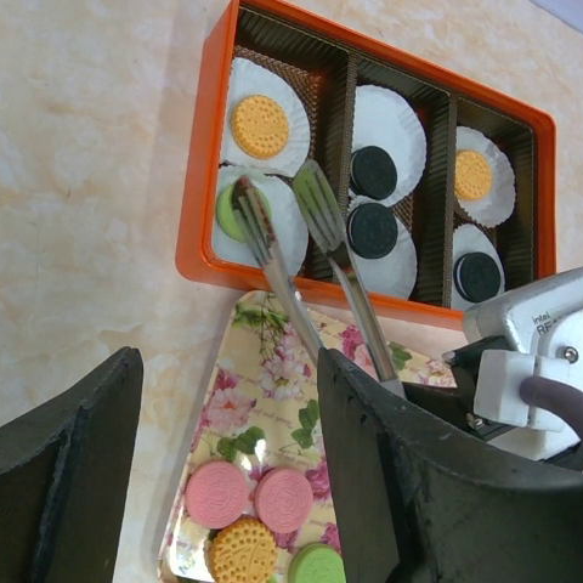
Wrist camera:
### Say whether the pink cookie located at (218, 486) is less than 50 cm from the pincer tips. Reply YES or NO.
YES

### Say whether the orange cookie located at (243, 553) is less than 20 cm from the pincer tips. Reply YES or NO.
NO

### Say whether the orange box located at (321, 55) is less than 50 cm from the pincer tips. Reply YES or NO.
YES

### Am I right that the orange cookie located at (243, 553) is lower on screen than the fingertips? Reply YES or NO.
YES

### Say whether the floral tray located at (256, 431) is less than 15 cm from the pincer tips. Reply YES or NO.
NO

